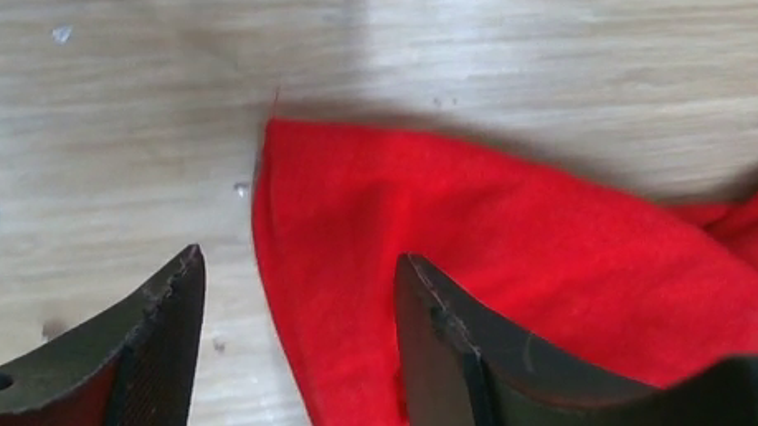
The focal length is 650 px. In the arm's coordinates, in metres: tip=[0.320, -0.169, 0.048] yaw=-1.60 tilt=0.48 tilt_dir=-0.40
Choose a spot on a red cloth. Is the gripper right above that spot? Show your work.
Red cloth: pixel (644, 289)
Where the gripper would land: (286, 211)
Gap right in the picture ≈ 0.106 m
Gap up in the picture ≈ -0.030 m
Picture right, in the arm's axes = (cos(yaw), sin(yaw)) = (cos(-1.60), sin(-1.60)) = (-0.029, -1.000)
Picture up, in the arm's axes = (-sin(yaw), cos(yaw)) = (1.000, -0.029)
Move = gap right × picture right + gap up × picture up = 0.106 × (-0.029, -1.000) + (-0.030) × (1.000, -0.029) = (-0.033, -0.105) m
Target = tip + move = (0.320, -0.169) + (-0.033, -0.105) = (0.287, -0.274) m
Distance to move = √((-0.033)² + (-0.105)²) = 0.110 m
Lined up (within 0.02 m)? 0.110 ≥ 0.02, so no
